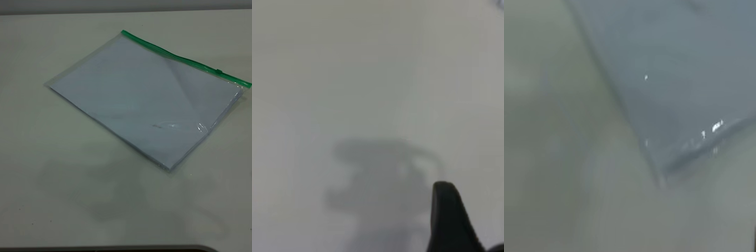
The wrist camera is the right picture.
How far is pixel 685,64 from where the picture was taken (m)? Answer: Roughly 0.409 metres.
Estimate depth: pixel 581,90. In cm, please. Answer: Roughly 43.3 centimetres.
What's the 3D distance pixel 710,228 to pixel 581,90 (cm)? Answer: Roughly 10.7 centimetres.
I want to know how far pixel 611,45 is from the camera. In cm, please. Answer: Roughly 42.8 centimetres.
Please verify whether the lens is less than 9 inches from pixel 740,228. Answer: No.
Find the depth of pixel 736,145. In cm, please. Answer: Roughly 39.6 centimetres.
